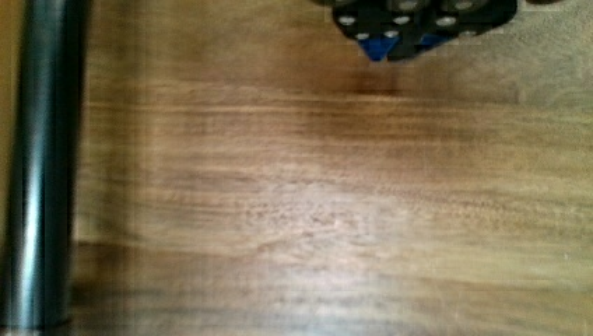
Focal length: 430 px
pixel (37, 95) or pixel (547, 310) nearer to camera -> The nearer to the camera, of pixel (37, 95) and pixel (547, 310), is pixel (37, 95).
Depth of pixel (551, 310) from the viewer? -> In camera coordinates, pixel (551, 310) has a depth of 7.8 inches.
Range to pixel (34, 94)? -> Pixel (34, 94) appears at a camera distance of 5.9 inches.
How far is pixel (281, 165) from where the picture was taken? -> The distance between the lens and pixel (281, 165) is 8.4 inches.
